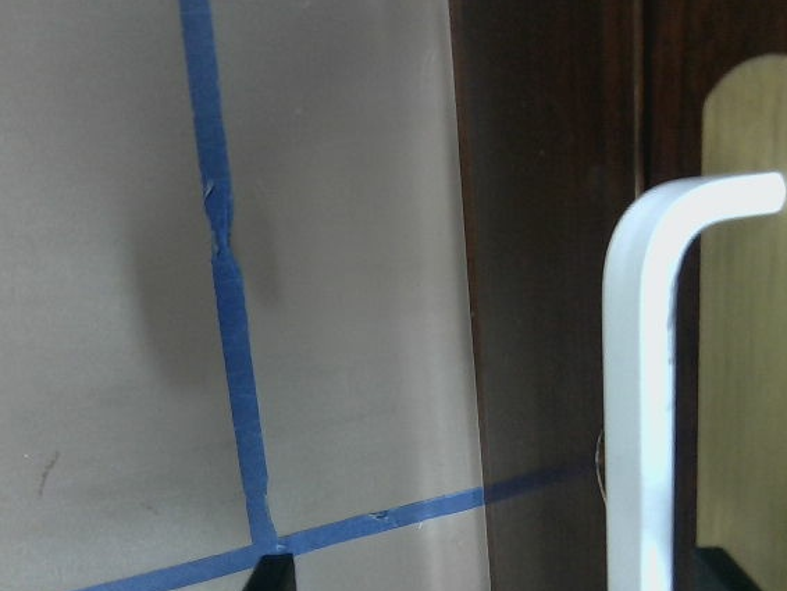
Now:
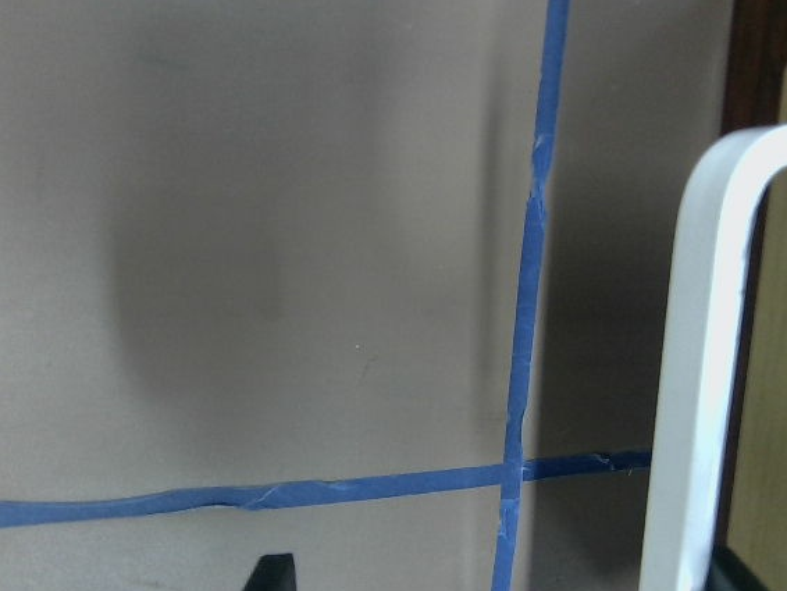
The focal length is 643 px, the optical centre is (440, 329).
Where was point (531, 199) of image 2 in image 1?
[216, 255]
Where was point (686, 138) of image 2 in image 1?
[408, 151]
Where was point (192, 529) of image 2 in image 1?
out of view
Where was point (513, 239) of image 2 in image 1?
[204, 303]
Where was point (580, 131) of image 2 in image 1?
[263, 167]
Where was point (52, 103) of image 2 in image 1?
out of view
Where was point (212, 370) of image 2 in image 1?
out of view
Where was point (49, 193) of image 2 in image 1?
out of view
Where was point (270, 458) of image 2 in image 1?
out of view
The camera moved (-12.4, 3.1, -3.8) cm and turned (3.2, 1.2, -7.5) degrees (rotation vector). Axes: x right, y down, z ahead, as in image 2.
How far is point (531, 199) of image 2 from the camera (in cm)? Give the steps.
Same point in image 1: (216, 255)
Lens distortion: small
With the camera's turn undone = (216, 255) rotated by (-3.2, -1.2, 7.5) degrees = (212, 261)
Shift in x = 212 - 531 = -319 px
Pixels from centre = 212 - 440 = -228 px
Depth = (focal length × move right - pixels from centre × move ahead) / shift = (643 × (-12.4) - (-228) × (-3.8)) / (-319) = (-7973.2 - 866.4) / (-319) = -8839.6 / (-319) = 27.7 cm
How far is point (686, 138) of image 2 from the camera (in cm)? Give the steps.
Same point in image 1: (408, 151)
Lens distortion: small
With the camera's turn undone = (408, 151) rotated by (-3.2, -1.2, 7.5) degrees = (416, 185)
Shift in x = 416 - 686 = -270 px
Pixels from centre = 416 - 440 = -24 px
Depth = (focal length × move right - pixels from centre × move ahead) / shift = (643 × (-12.4) - (-24) × (-3.8)) / (-270) = (-7973.2 - 91.2) / (-270) = -8064.4 / (-270) = 29.9 cm
